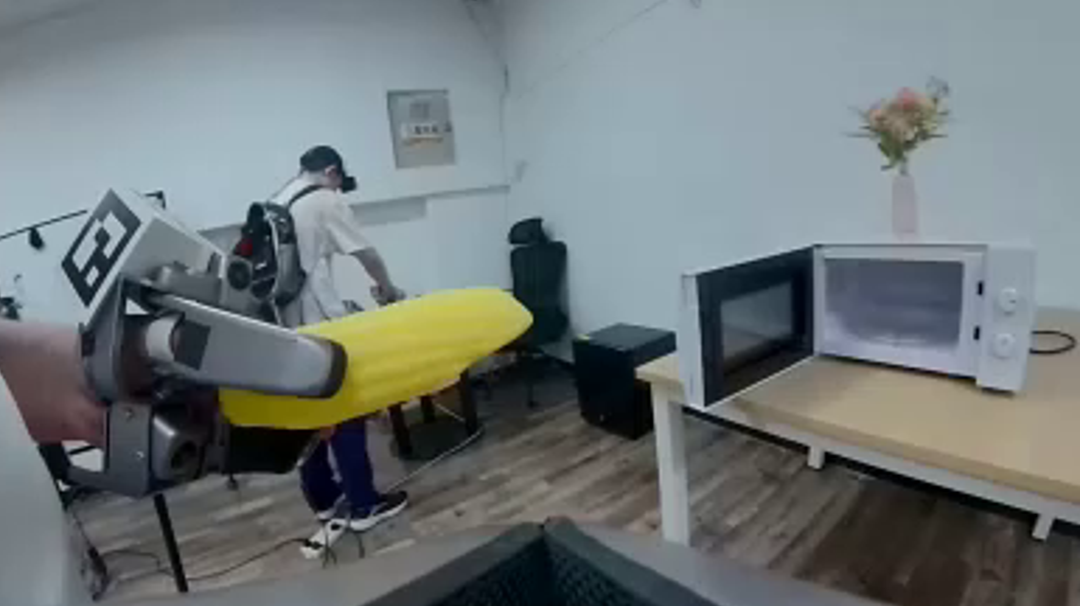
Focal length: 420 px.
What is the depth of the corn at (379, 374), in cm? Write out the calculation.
Physical span ≈ 4.3 cm
Edges: (363, 313), (389, 408)
Span in the image = √((389 − 363)² + (408 − 313)²) = 98 px
Depth = focal length × physical span / span in the image = 420 × 4.3 / 98 = 18.4 cm
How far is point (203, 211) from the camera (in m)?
1.979
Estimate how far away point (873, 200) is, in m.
1.216
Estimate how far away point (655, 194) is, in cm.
201.9
